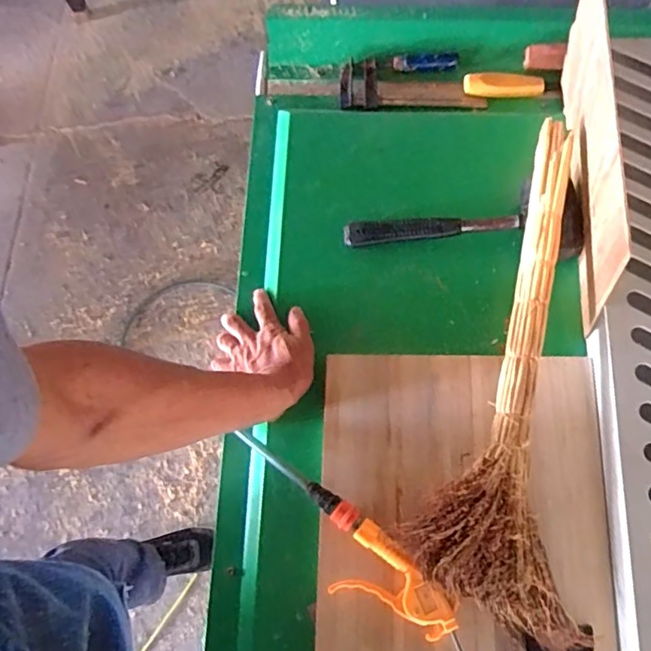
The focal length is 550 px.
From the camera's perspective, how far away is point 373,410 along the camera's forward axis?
2.059 ft

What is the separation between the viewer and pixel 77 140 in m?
1.814

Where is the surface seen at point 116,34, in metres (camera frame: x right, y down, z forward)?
(-0.622, -0.882, 1.872)

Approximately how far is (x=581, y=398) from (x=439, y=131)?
0.424 meters

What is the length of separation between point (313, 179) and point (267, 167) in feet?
0.226

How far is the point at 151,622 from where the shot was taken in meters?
1.281

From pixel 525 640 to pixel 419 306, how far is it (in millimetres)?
392

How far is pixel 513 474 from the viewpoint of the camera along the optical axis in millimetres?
545

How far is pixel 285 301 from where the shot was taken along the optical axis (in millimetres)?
720

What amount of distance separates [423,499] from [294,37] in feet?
2.230

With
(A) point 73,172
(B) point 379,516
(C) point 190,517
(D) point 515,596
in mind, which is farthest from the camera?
(A) point 73,172

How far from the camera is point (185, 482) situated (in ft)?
4.577

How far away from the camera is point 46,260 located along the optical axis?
5.481ft

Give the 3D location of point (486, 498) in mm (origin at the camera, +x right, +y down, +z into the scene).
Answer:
(166, 178, 541)

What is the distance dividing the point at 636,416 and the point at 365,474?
29.0 centimetres

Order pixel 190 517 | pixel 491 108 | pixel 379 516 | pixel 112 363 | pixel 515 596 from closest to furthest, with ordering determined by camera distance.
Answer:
pixel 112 363, pixel 515 596, pixel 379 516, pixel 491 108, pixel 190 517

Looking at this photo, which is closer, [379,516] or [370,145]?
[379,516]

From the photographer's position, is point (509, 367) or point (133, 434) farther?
point (509, 367)

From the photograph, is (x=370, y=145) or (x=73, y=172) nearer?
(x=370, y=145)

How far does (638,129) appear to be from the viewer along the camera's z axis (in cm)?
61.3

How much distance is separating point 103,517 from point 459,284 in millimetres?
1123

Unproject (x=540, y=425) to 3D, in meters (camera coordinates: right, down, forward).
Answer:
(0.240, 0.112, 0.585)

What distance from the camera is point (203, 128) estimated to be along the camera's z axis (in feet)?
5.754
